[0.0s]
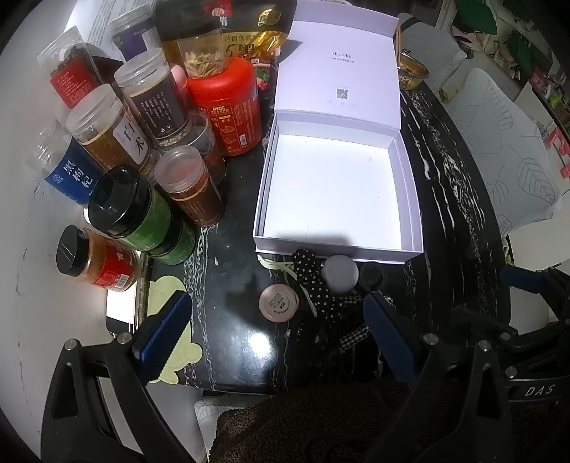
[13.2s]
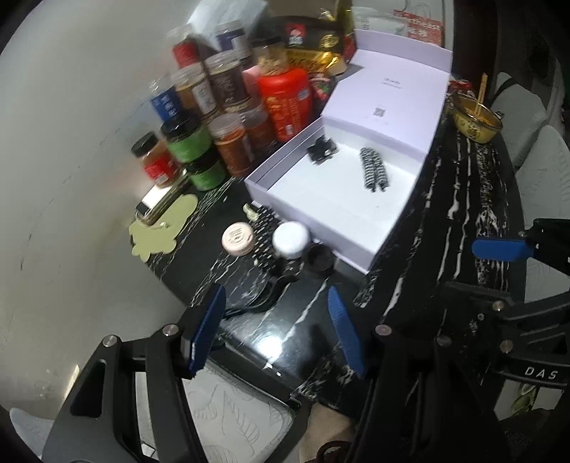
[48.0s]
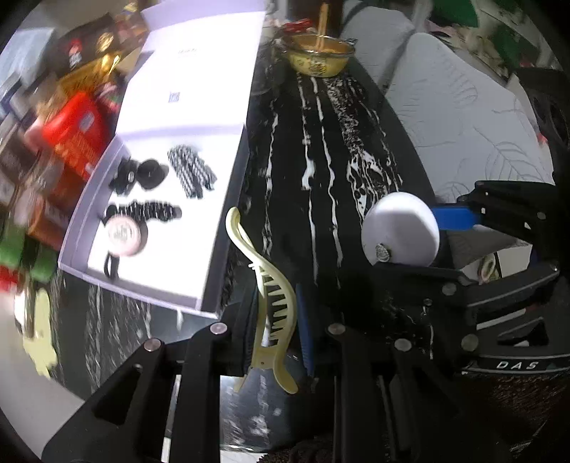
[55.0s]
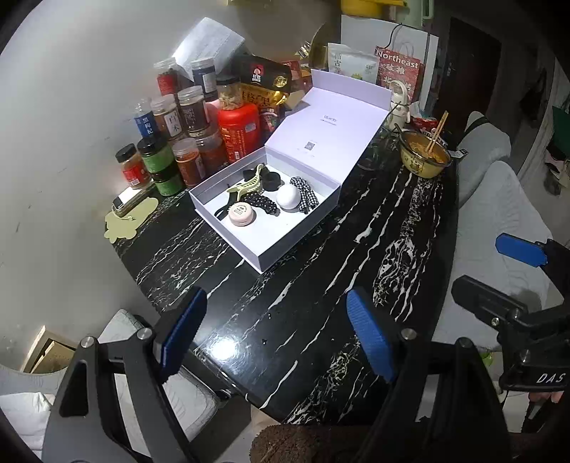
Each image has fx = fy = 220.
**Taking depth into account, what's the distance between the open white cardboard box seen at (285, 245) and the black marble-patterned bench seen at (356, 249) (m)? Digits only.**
0.143

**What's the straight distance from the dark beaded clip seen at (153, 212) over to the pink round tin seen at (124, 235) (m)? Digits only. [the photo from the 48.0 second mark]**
0.050

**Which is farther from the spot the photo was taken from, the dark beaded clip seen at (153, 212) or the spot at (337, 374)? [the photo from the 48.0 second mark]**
dark beaded clip seen at (153, 212)

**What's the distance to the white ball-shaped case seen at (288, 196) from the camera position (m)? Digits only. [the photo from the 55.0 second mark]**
0.431

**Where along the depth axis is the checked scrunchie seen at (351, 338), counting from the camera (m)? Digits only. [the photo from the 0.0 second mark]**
0.250

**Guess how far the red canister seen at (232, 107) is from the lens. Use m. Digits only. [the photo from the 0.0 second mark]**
0.251

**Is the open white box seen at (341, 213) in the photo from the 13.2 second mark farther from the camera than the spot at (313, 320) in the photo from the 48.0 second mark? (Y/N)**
Y.

